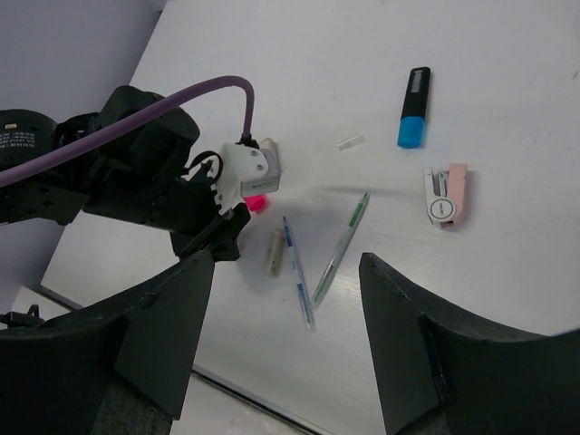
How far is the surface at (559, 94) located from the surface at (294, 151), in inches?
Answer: It comes to 11.8 in.
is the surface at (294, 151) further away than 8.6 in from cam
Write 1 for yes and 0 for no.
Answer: 1
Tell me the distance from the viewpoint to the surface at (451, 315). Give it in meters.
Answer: The depth is 0.082 m.
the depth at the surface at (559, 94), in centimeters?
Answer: Estimated at 34.9 cm.
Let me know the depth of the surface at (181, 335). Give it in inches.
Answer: I'd estimate 4.4 in.
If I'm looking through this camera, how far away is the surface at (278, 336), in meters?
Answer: Around 0.408 m.
